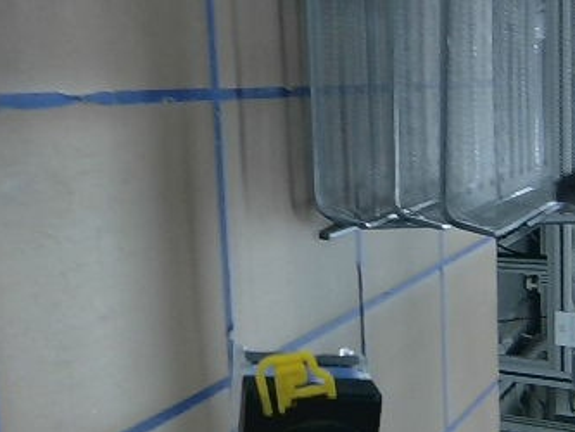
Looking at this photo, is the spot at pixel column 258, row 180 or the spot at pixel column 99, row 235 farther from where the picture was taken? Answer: the spot at pixel column 258, row 180
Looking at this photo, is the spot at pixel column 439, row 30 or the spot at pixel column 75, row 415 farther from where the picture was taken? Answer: the spot at pixel column 439, row 30
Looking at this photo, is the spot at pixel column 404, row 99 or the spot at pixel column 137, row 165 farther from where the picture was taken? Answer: the spot at pixel column 404, row 99
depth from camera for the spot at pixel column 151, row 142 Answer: roughly 22.9 inches
